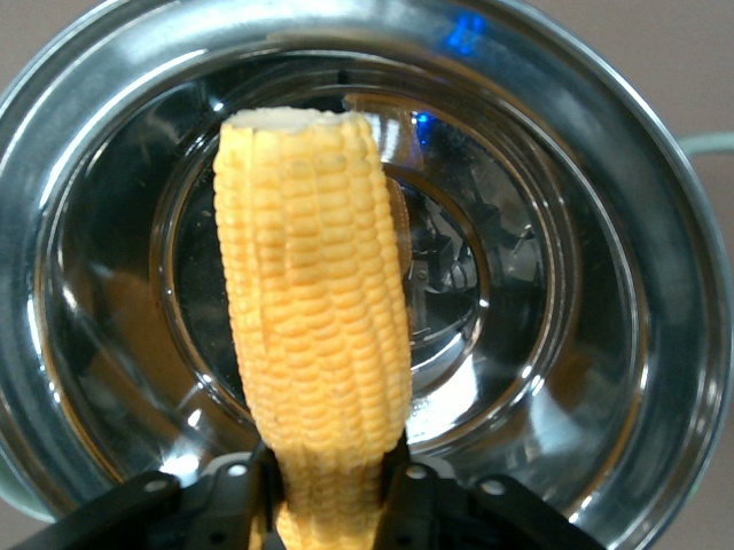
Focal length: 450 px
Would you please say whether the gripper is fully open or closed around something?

Closed around something

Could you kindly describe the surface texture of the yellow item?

It is bumpy, with small rounded kernels arranged in rows.

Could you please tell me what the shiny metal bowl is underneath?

The corn and the gripper

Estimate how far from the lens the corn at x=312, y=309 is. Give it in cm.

10.2 centimetres

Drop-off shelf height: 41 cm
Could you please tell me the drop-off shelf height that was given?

41 cm

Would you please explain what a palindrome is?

A palindrome is a word or phrase that reads the same forwards and backwards.

